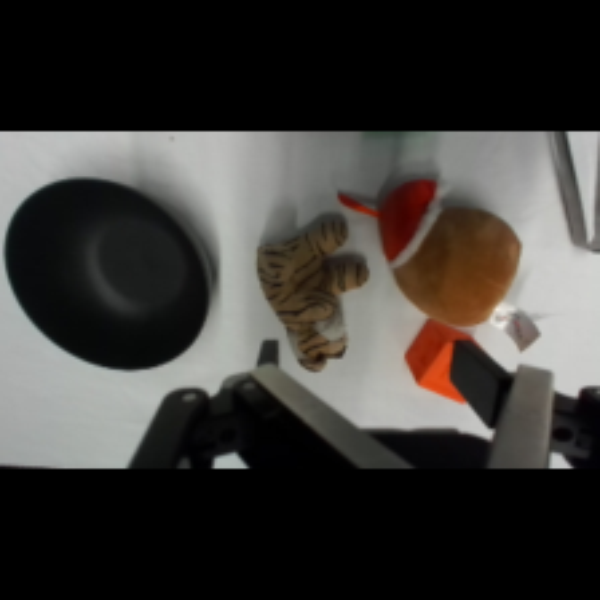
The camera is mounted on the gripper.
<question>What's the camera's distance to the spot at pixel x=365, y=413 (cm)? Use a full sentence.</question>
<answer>The z-distance from the camera to the spot at pixel x=365, y=413 is 40.2 cm.</answer>
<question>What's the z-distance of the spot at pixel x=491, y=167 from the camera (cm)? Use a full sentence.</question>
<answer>The depth of the spot at pixel x=491, y=167 is 29.4 cm.</answer>
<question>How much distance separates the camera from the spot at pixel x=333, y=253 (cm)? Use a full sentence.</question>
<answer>The spot at pixel x=333, y=253 lies at roughly 32.7 cm from the camera.</answer>
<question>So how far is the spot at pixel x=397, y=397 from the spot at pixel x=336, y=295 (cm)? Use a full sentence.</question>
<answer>From the spot at pixel x=397, y=397 to the spot at pixel x=336, y=295 it is 16.6 cm.</answer>
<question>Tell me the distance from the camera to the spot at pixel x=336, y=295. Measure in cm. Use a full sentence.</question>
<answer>The estimated depth of the spot at pixel x=336, y=295 from the camera is 31.5 cm.</answer>
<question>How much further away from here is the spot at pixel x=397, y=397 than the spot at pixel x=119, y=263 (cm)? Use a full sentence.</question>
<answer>The additional distance from the camera to the spot at pixel x=397, y=397, beyond the spot at pixel x=119, y=263, is 5.7 cm.</answer>
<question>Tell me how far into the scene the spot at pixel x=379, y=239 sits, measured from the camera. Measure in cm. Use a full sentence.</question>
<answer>Seen from the camera, the spot at pixel x=379, y=239 lies at a depth of 32.1 cm.</answer>
